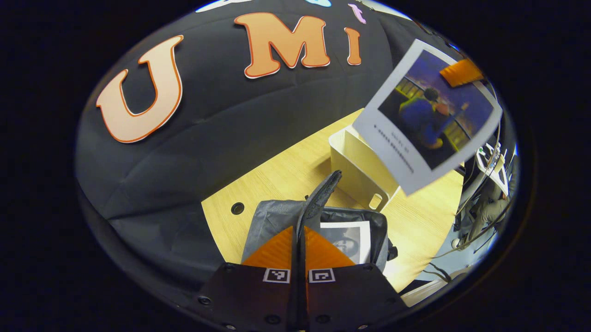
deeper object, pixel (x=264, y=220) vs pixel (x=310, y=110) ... pixel (x=310, y=110)
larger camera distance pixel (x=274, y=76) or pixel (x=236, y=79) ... pixel (x=274, y=76)
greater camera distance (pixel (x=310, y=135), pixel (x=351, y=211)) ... pixel (x=310, y=135)
